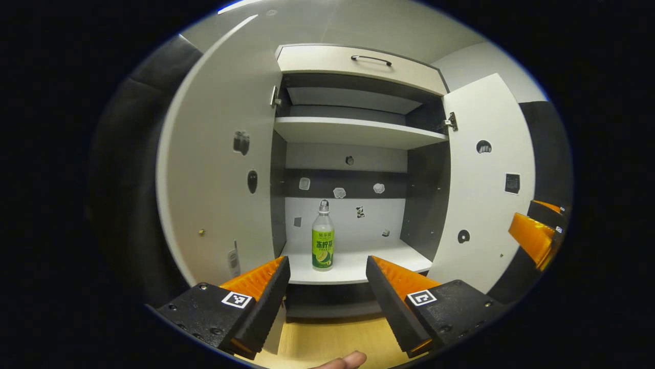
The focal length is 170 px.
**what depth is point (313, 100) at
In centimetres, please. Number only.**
52.5

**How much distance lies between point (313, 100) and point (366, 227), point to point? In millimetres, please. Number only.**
585

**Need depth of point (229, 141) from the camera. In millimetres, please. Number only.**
158

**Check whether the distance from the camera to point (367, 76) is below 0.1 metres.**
No

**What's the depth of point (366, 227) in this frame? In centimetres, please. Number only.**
61.4

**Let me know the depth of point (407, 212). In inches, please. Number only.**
23.4

